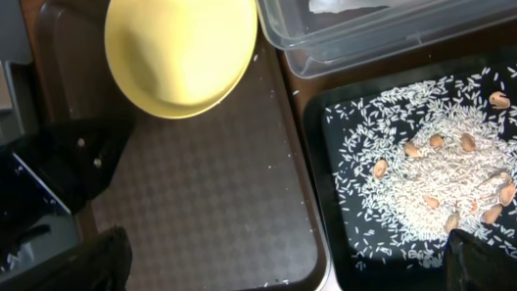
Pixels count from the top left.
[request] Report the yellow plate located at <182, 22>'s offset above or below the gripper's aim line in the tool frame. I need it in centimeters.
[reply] Just 4.4 cm up.
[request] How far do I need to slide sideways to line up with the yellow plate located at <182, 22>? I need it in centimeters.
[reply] Looks like 11.3 cm left.
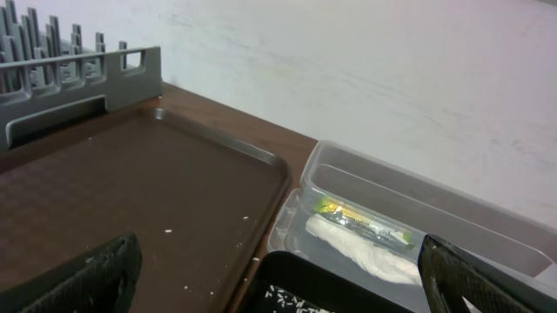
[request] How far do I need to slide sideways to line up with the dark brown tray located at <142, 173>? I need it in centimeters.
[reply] Looks like 17.7 cm left.
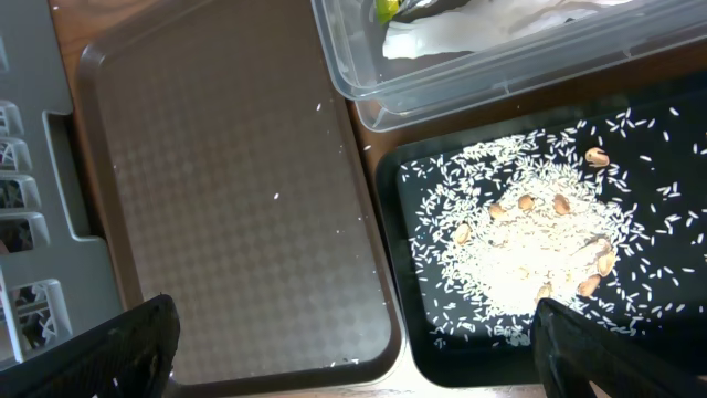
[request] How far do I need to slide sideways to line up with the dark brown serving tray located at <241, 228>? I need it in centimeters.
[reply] Looks like 11.0 cm left.
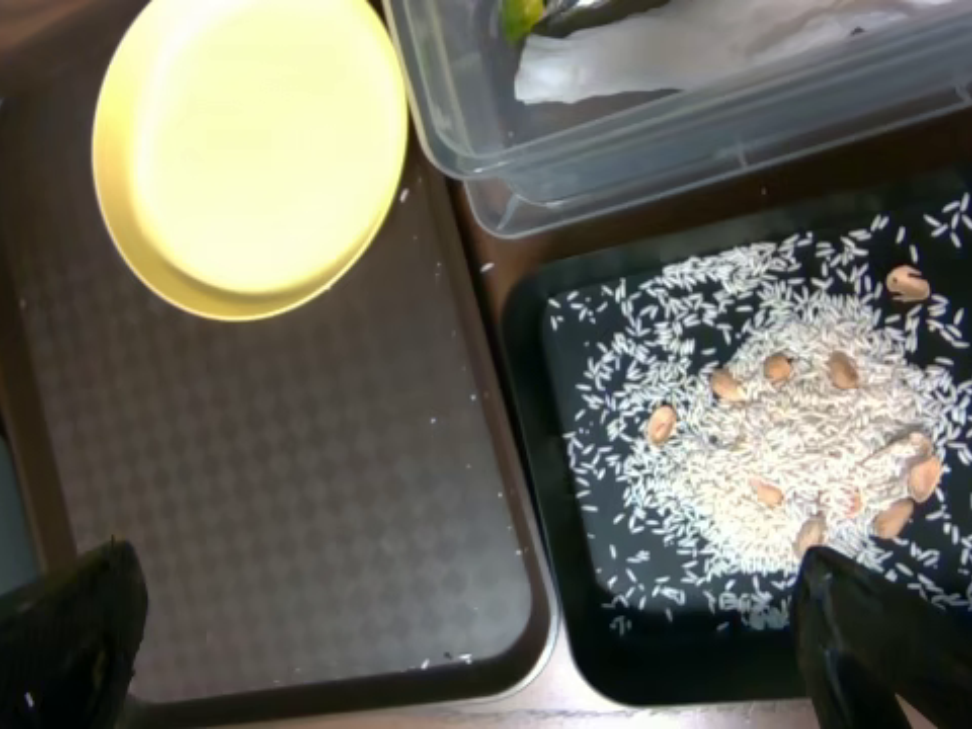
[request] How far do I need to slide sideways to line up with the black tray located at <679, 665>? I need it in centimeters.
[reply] Looks like 9.7 cm right.
